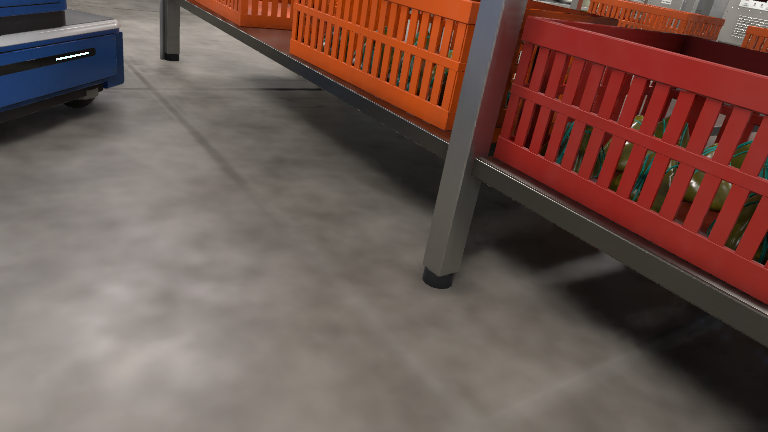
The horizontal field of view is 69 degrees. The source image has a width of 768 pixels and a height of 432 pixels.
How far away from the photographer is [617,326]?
762mm

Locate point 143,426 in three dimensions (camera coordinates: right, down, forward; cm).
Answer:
(-21.0, 18.4, 49.2)

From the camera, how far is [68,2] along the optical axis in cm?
228.8

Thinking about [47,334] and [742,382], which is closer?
[47,334]

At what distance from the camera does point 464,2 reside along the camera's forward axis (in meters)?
0.703

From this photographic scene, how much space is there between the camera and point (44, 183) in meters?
0.864

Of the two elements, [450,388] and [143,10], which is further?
[143,10]

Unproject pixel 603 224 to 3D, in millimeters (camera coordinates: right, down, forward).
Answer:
(220, 9, 563)

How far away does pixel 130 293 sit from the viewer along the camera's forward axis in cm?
65.6

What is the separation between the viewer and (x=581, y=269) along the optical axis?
896 mm

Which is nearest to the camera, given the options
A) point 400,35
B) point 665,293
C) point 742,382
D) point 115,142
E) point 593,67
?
point 593,67

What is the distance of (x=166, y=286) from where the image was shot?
67.9 centimetres

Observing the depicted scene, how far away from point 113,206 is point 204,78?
82.8 centimetres

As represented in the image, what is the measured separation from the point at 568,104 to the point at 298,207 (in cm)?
48.6

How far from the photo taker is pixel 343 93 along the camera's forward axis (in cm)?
91.9

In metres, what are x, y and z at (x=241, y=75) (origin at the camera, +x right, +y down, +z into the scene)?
(-0.422, -0.417, 1.667)

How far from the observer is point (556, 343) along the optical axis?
0.704 metres

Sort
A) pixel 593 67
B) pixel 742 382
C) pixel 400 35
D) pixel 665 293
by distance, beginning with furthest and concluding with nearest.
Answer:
pixel 665 293, pixel 400 35, pixel 742 382, pixel 593 67

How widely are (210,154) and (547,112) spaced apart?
0.686m

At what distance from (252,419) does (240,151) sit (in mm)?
696

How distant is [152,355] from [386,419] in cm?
24.5

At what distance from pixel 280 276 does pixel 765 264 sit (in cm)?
52.9
